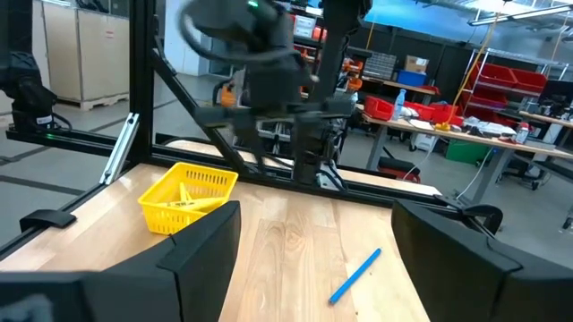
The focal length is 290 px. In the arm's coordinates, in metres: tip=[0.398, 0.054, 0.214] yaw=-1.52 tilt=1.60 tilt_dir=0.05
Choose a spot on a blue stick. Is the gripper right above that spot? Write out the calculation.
Blue stick: pixel (338, 293)
Spot straight below the gripper: below the picture
Gap right in the picture: about 0.093 m
Gap up in the picture: about 0.199 m
Picture right, in the arm's axes = (cos(yaw), sin(yaw)) = (cos(-1.52), sin(-1.52)) = (0.051, -0.999)
Picture up, in the arm's axes = (-sin(yaw), cos(yaw)) = (0.999, 0.051)
Move = gap right * picture right + gap up * picture up = 0.093 * (0.051, -0.999) + 0.199 * (0.999, 0.051) = (0.204, -0.083) m
Target = tip + move = (0.398, 0.054) + (0.204, -0.083) = (0.602, -0.029) m
Length of the move = sqrt(0.204^2 + (-0.083)^2) = 0.220 m
Lined up (within 0.02 m)? 0.220 >= 0.02, so no
